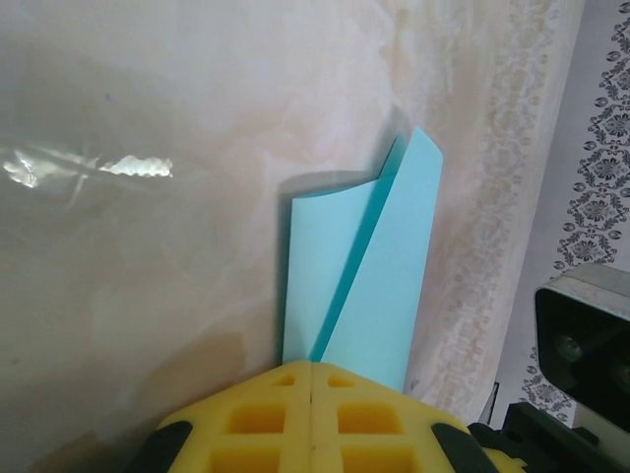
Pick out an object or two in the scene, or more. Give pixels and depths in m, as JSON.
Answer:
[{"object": "part-folded paper", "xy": [379, 286], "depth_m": 0.125}]

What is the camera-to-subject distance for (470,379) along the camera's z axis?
0.367 m

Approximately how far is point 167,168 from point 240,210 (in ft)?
0.057

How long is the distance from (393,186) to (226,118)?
6.7 centimetres

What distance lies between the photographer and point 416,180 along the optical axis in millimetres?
132

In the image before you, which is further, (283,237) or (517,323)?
(517,323)

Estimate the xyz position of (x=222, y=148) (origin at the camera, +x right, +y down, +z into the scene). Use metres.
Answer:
(-0.015, -0.016, 0.066)

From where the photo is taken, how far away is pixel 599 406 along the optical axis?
116 mm

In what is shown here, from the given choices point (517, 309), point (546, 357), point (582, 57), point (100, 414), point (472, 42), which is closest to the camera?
point (100, 414)

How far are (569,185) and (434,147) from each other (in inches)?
21.43

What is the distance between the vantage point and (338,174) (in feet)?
0.320

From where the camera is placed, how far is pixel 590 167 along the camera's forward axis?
21.59 inches

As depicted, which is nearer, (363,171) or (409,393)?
(363,171)

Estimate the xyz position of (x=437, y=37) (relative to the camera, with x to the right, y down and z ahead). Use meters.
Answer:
(0.043, -0.068, 0.129)

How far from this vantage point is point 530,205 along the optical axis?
0.470m

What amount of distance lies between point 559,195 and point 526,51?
15.68 inches

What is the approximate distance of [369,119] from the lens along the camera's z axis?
0.104 meters

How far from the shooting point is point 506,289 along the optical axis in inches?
17.78
